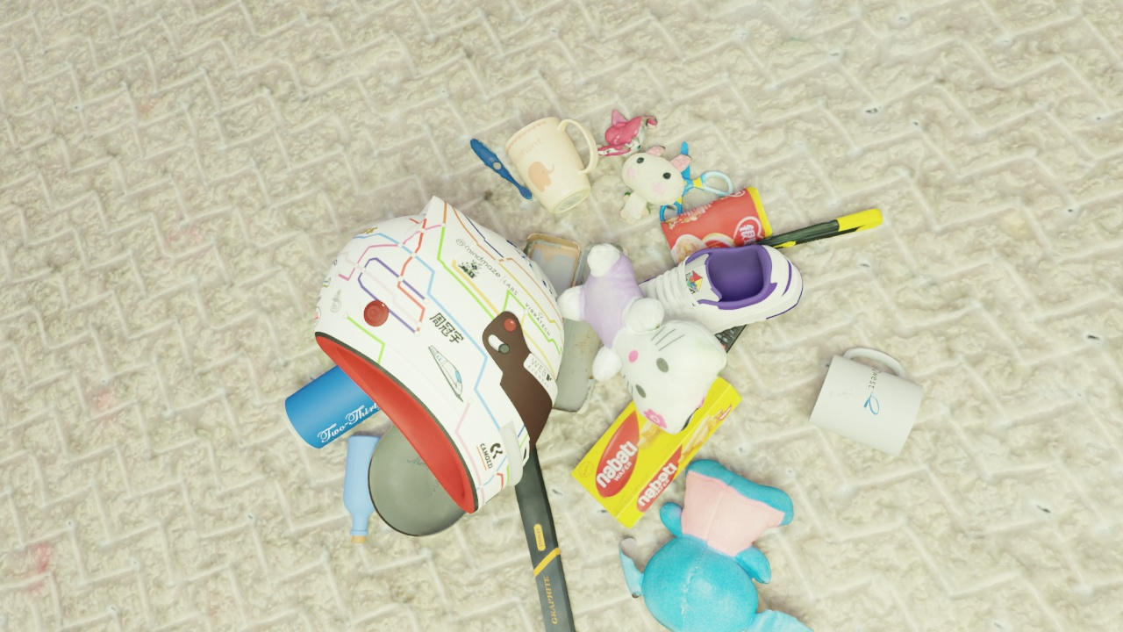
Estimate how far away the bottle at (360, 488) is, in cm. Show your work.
Edge pixels: (363, 434), (356, 543)
True size: about 13.7 cm
Size in pixels = sqrt((363 - 356)^2 + (543 - 434)^2) = 109 px
Focal length: about 810 px
Depth = focal length * true size / size in pixels = 810 * 13.7 / 109 = 101.8 cm
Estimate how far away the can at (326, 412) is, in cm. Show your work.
Edge pixels: (293, 430), (359, 387)
True size: about 10.1 cm
Size in pixels = sqrt((359 - 293)^2 + (430 - 387)^2) = 79 px
Depth = focal length * true size / size in pixels = 810 * 10.1 / 79 = 103.6 cm
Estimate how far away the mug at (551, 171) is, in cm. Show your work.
Edge pixels: (532, 122), (580, 204)
True size: about 12.2 cm
Size in pixels = sqrt((580 - 532)^2 + (204 - 122)^2) = 95 px
Depth = focal length * true size / size in pixels = 810 * 12.2 / 95 = 104.0 cm
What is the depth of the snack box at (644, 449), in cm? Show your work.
Edge pixels: (722, 377), (603, 507)
True size: about 20.5 cm
Size in pixels = sqrt((722 - 603)^2 + (507 - 377)^2) = 176 px
Depth = focal length * true size / size in pixels = 810 * 20.5 / 176 = 94.3 cm
